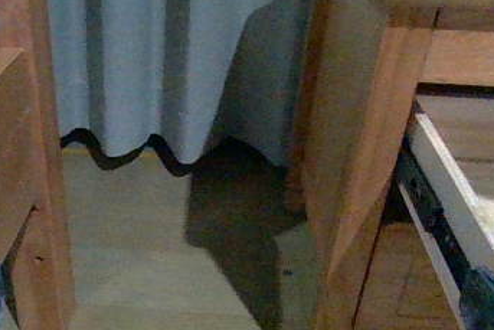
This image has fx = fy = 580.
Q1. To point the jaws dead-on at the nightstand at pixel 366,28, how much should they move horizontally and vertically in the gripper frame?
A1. Right 0.153 m, down 0.075 m.

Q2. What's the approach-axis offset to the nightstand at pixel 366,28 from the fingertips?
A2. 0.407 m.

